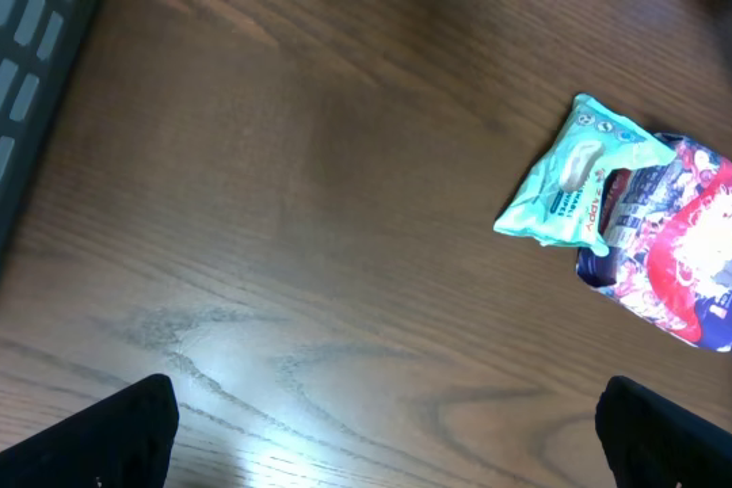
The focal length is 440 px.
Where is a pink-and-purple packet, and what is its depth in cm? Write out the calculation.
Location: (696, 218)
Endpoints: (644, 317), (724, 157)
Span in pixels = sqrt((724 - 644)^2 + (317 - 157)^2) = 179 px
Physical span: about 13.0 cm
Depth = focal length * physical span / span in pixels = 440 * 13.0 / 179 = 32.0 cm
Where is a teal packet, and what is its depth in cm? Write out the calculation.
Location: (605, 144)
Endpoints: (550, 244), (630, 120)
Span in pixels = sqrt((630 - 550)^2 + (244 - 120)^2) = 148 px
Physical span: about 10.6 cm
Depth = focal length * physical span / span in pixels = 440 * 10.6 / 148 = 31.5 cm
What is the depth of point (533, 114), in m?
0.348
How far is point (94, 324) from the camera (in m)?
0.293
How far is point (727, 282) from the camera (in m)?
0.320
